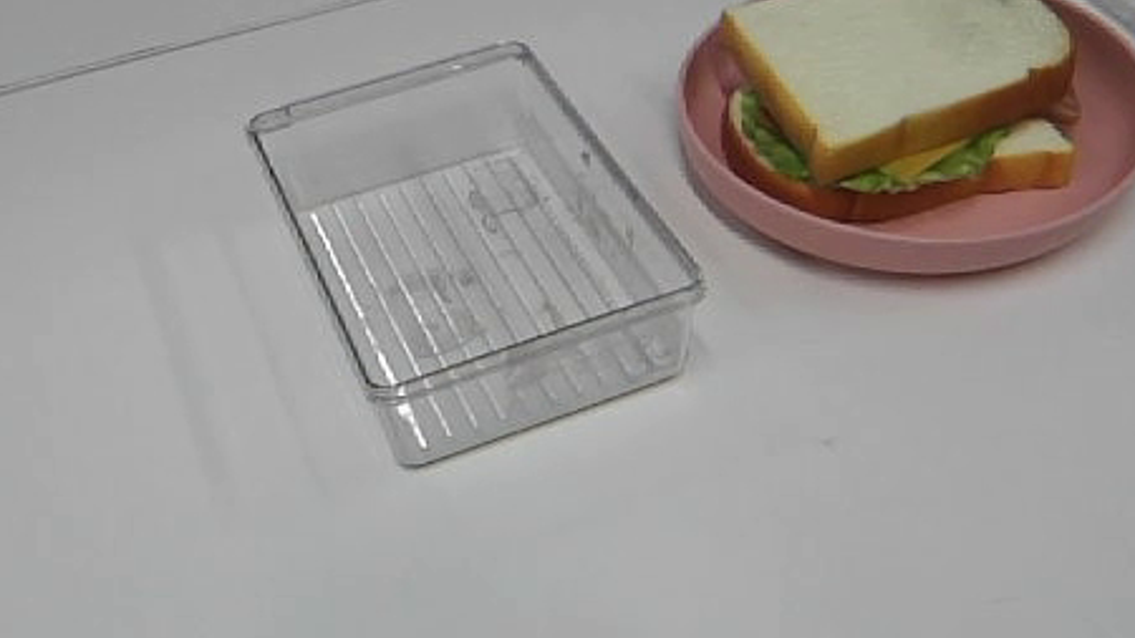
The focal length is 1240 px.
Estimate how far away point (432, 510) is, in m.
0.459
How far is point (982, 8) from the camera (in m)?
0.554
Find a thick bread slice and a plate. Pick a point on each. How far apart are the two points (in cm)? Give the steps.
Thick bread slice: pixel (881, 64), depth ≈ 53.2 cm
Plate: pixel (995, 228), depth ≈ 53.4 cm
Difference across the image ≈ 8.5 cm
Depth difference = 53.4 - 53.2 = 0.2 cm
Distance = √(difference across the image² + depth difference²) = √(8.5² + 0.2²) = 8.5 cm
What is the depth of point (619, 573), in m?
0.436
